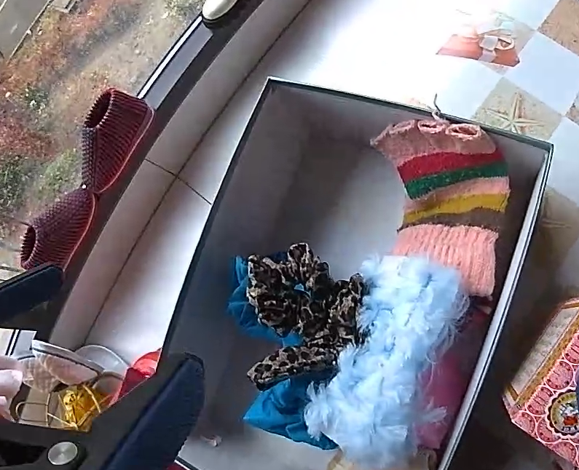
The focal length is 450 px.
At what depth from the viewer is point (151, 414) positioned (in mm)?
85

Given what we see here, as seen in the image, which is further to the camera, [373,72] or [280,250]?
[373,72]

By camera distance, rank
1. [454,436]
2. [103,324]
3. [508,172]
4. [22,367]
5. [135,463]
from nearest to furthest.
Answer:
[135,463], [454,436], [508,172], [22,367], [103,324]

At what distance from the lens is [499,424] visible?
0.950 ft

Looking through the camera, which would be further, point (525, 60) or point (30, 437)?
point (525, 60)

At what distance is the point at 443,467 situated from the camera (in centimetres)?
21.9

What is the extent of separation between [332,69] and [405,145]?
80.9 centimetres

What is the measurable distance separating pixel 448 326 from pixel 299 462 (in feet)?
0.594

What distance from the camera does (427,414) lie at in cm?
23.9

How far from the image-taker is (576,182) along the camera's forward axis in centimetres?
30.1

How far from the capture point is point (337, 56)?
103.8 cm

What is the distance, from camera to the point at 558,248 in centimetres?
29.9

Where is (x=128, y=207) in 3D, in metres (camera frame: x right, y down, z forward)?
(-0.404, -0.065, 1.067)

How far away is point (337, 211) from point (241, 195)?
3.39 inches

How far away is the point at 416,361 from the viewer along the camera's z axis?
240 mm

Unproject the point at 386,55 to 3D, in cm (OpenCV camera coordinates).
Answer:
(21.7, -42.8, 98.9)

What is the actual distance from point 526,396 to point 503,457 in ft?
0.494
